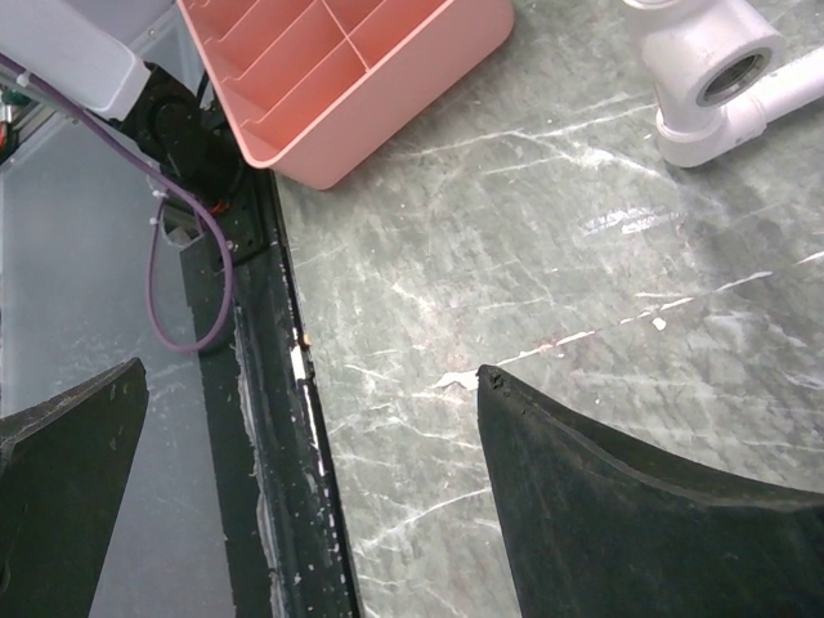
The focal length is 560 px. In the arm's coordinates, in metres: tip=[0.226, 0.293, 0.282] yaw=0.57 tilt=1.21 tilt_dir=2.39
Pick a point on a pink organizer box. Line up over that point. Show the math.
Pink organizer box: pixel (328, 70)
Where the gripper would land: (551, 425)
Gap right in the image: about -0.131 m
Gap up in the image: about 0.287 m
Image right, in the arm's axes = (cos(yaw), sin(yaw)) = (cos(0.57), sin(0.57)) = (0.842, 0.540)
Image up, in the arm's axes = (-sin(yaw), cos(yaw)) = (-0.540, 0.842)
Move = gap right * image right + gap up * image up = -0.131 * (0.842, 0.540) + 0.287 * (-0.540, 0.842) = (-0.265, 0.171) m
New position = tip + move = (0.226, 0.293) + (-0.265, 0.171) = (-0.039, 0.464) m
Distance to move = sqrt((-0.265)^2 + 0.171^2) = 0.315 m
Lined up to begin with (within 0.02 m)? 0.315 >= 0.02, so no
